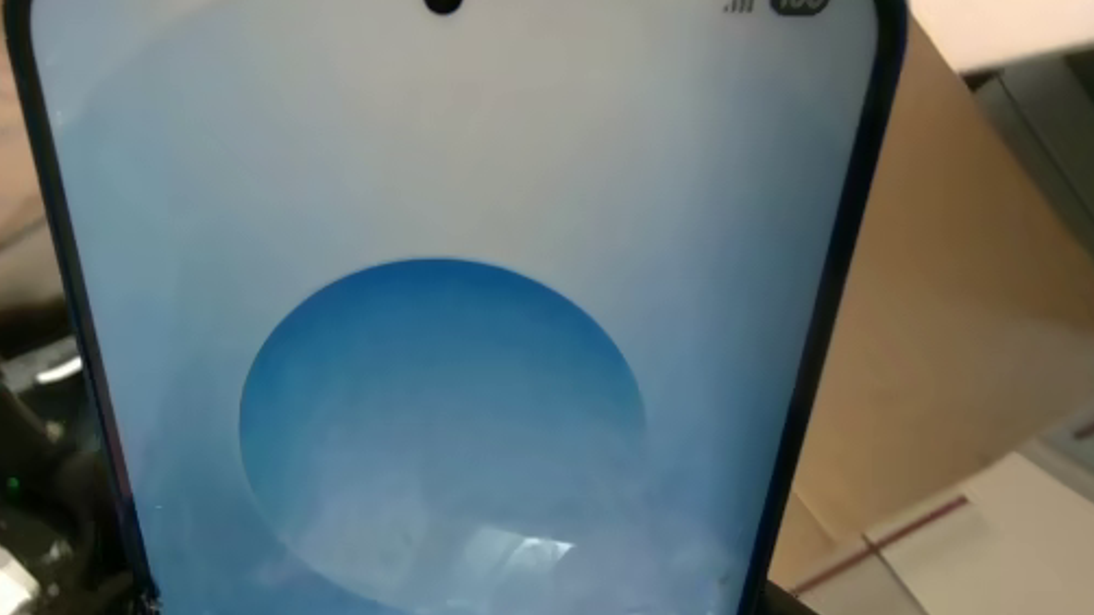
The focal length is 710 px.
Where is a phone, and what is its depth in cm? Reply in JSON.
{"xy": [454, 199], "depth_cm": 6.8}
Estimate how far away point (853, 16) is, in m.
0.059
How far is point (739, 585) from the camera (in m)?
0.084
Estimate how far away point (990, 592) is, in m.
2.337
